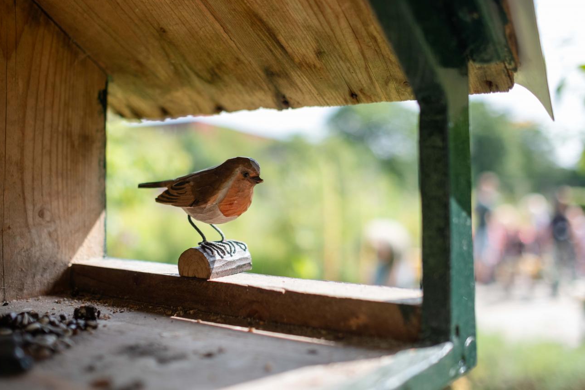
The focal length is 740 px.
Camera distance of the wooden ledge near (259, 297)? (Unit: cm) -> 67.2 cm
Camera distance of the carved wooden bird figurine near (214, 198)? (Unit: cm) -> 71.7 cm
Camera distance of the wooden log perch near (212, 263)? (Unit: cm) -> 71.0 cm
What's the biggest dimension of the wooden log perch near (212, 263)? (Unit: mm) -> 72 mm
